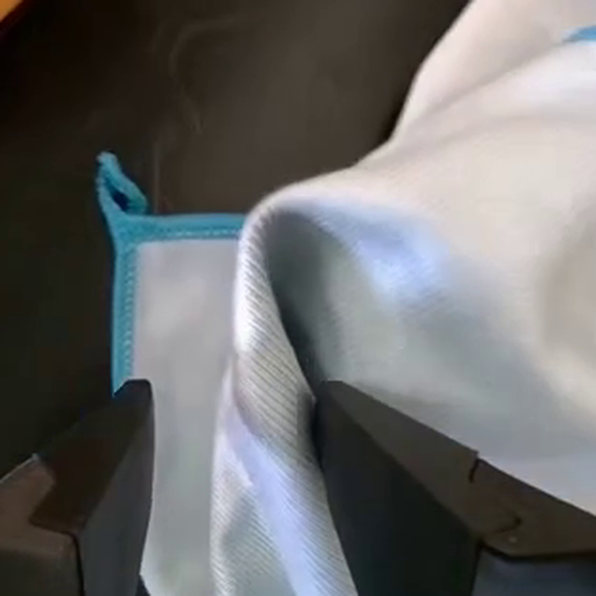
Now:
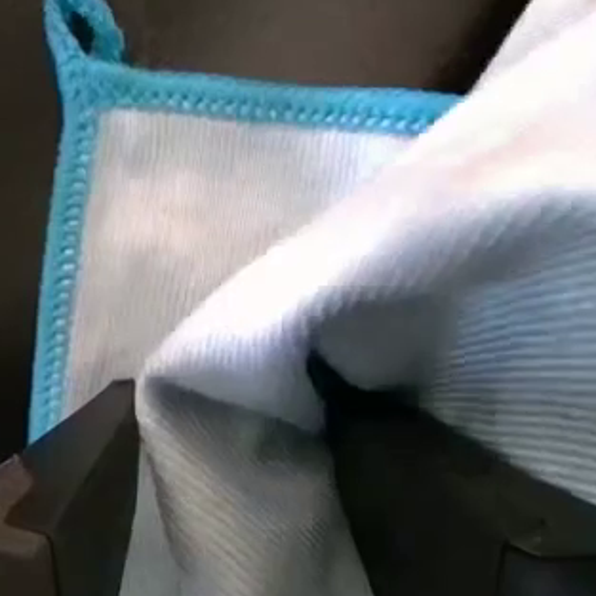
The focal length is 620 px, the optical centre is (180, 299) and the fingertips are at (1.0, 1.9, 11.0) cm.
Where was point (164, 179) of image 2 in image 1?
[183, 281]
